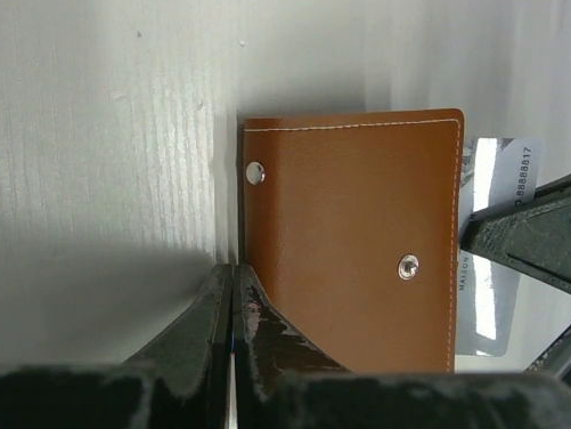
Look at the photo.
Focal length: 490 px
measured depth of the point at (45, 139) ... 106 millimetres.
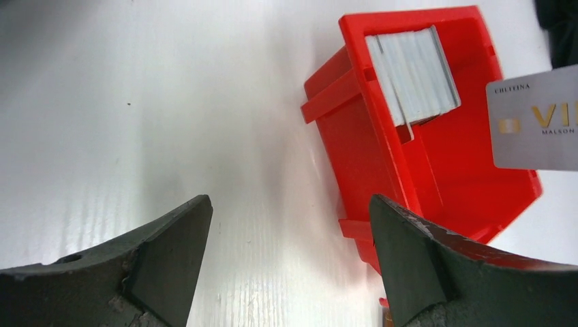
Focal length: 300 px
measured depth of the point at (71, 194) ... 164 millimetres.
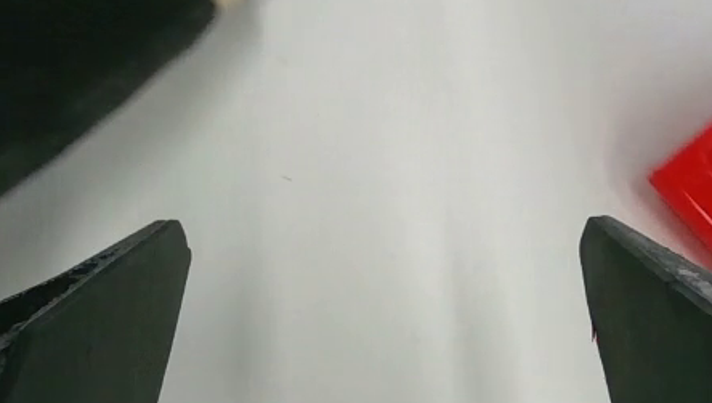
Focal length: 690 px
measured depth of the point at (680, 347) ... 98 millimetres.
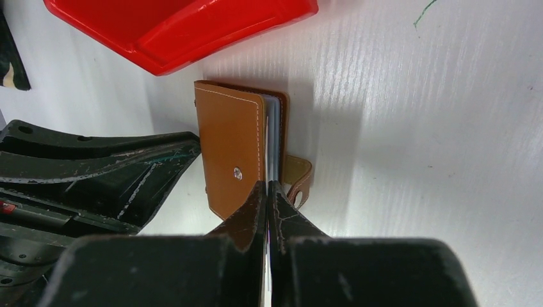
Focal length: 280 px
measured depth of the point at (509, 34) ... 104 millimetres.
